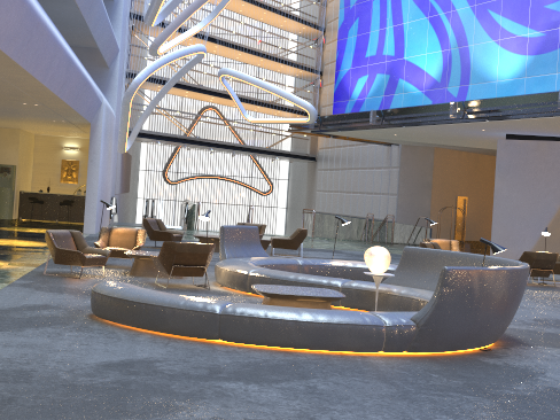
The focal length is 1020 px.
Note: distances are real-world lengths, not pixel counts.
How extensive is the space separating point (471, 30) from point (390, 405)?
2629cm

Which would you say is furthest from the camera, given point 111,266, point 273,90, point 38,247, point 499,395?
point 273,90

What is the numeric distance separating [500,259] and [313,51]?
4698 centimetres

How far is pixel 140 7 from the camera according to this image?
145ft

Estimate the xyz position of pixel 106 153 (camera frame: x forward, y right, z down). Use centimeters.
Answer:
(3419, -591, -193)

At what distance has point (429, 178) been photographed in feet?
154

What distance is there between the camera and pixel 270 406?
7.90m

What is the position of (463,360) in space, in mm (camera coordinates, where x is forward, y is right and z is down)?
(11064, 1930, 1598)

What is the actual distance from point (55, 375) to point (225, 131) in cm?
4337

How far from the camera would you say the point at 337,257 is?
2821 cm

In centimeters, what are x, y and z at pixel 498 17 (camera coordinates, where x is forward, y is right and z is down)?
(3174, 668, -592)

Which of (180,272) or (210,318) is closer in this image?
(210,318)

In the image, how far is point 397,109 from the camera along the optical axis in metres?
33.8

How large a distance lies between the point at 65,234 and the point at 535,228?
1983cm

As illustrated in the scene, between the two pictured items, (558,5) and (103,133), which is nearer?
(558,5)

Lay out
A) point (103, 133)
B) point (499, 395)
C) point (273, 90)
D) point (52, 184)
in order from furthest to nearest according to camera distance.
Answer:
point (52, 184), point (273, 90), point (103, 133), point (499, 395)

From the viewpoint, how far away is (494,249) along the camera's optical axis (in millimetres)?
11978

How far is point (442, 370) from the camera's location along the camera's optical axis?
1034 centimetres

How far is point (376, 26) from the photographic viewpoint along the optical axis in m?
38.8

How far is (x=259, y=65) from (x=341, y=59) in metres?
17.0

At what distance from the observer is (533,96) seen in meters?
27.4

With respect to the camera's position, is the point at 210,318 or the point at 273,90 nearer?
the point at 210,318

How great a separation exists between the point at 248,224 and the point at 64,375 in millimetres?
20484
